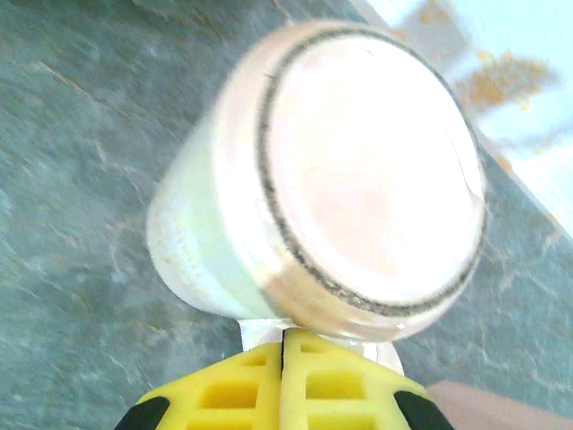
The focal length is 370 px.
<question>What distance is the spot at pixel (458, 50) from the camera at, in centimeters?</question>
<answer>26.7</answer>
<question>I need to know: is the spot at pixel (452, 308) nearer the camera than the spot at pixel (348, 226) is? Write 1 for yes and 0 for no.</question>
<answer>0</answer>
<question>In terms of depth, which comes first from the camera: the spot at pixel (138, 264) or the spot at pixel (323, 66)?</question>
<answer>spot at pixel (323, 66)</answer>
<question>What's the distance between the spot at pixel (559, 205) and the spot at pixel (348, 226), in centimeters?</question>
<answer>33.3</answer>
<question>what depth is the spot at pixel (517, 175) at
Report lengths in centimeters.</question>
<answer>31.9</answer>
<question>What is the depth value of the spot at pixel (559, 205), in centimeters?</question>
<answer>32.7</answer>
